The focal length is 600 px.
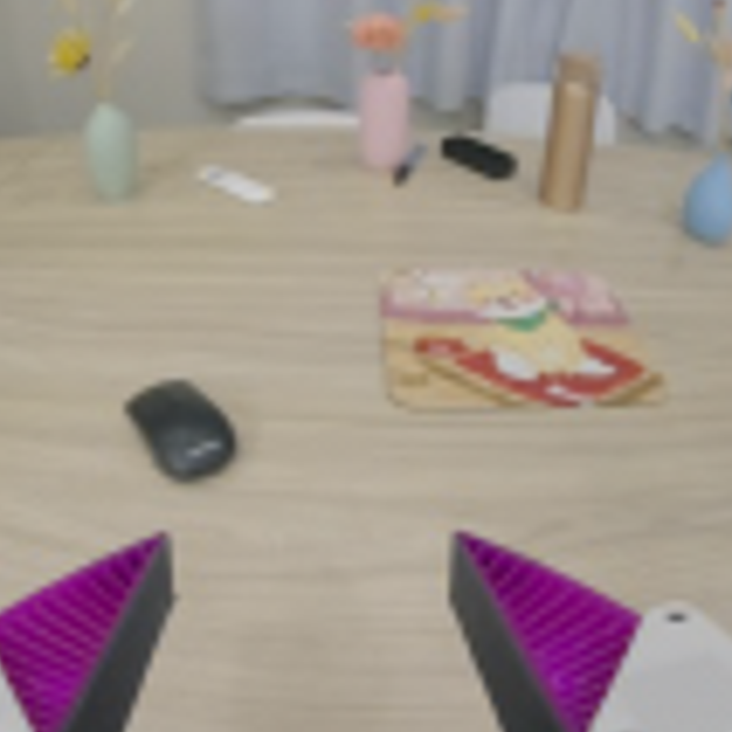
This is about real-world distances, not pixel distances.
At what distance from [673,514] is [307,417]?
11.53 inches

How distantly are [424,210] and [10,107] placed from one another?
1.244 meters

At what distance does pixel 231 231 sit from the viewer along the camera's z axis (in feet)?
2.266

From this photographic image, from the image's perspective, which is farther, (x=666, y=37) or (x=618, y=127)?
(x=618, y=127)

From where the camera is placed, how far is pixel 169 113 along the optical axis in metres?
1.362

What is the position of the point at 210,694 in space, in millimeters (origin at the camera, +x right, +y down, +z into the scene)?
(-82, 185, 293)

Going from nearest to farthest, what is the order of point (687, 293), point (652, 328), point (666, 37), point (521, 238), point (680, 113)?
1. point (652, 328)
2. point (687, 293)
3. point (521, 238)
4. point (666, 37)
5. point (680, 113)

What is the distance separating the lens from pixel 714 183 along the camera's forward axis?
0.687 m

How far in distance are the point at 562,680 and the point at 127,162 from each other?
2.565 feet

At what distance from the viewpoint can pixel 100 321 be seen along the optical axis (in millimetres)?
546

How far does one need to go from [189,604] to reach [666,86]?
4.974ft

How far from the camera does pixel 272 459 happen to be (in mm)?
431

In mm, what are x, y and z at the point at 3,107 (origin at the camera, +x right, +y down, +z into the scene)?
(-962, -679, 1292)

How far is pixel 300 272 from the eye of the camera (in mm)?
628

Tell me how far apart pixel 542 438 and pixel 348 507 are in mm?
165

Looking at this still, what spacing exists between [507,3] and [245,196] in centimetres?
85.5

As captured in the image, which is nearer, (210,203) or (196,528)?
(196,528)

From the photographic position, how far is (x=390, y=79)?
0.751 metres

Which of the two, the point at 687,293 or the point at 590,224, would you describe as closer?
the point at 687,293

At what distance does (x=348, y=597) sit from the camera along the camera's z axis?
1.150 ft

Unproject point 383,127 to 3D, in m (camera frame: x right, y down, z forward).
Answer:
(0.028, -0.329, 0.795)

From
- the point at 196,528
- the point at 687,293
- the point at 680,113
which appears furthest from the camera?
the point at 680,113

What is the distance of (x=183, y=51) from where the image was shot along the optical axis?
1.258 meters
